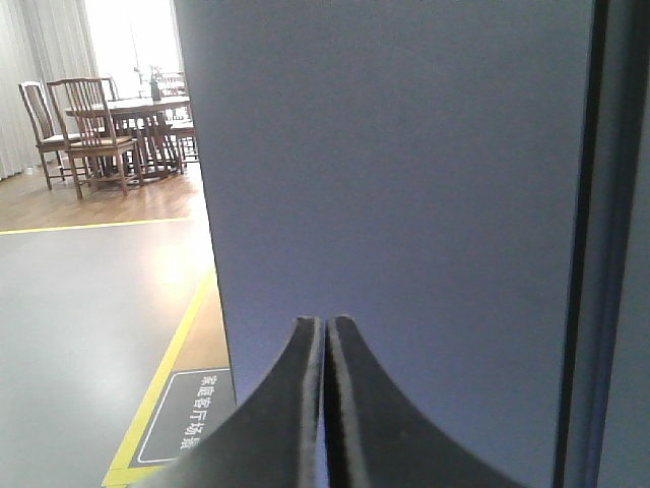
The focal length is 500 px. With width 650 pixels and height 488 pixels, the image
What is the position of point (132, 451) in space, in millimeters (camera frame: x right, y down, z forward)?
(-575, 666, 1498)

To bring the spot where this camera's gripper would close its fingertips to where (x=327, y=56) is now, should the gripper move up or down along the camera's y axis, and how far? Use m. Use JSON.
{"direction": "up", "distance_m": 0.191}

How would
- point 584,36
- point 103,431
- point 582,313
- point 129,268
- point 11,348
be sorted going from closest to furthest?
1. point 584,36
2. point 582,313
3. point 103,431
4. point 11,348
5. point 129,268

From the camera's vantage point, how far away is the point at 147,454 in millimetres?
1483

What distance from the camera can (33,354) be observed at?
209.6cm

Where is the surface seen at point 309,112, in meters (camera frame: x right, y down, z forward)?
(-0.017, -0.112, 0.488)

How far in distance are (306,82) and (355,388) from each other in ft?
1.409

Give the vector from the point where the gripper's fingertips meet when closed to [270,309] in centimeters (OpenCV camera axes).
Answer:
(-6.1, 6.0, 42.9)

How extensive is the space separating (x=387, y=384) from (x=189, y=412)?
172.0 cm

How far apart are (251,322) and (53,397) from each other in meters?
1.610

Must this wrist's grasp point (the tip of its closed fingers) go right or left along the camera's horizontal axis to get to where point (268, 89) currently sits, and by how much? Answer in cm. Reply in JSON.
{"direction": "left", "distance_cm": 5.5}

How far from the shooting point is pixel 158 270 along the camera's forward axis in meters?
2.831

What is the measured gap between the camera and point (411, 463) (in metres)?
0.063

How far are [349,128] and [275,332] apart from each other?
0.238 m

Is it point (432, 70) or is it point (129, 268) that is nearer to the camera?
point (432, 70)

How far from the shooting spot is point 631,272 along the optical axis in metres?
0.520

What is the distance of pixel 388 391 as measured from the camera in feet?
0.278

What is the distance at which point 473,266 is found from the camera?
1.765 ft

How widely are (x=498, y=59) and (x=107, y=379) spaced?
185.2cm

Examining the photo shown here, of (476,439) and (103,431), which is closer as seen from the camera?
(476,439)

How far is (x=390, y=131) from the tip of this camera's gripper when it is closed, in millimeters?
399

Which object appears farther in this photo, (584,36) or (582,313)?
(582,313)

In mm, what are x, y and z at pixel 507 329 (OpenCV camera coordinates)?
(200, 114, 560)

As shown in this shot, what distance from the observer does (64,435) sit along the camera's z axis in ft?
5.237

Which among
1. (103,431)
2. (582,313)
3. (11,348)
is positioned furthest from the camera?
(11,348)

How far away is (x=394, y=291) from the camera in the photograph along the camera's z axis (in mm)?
546

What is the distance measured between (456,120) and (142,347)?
6.231ft
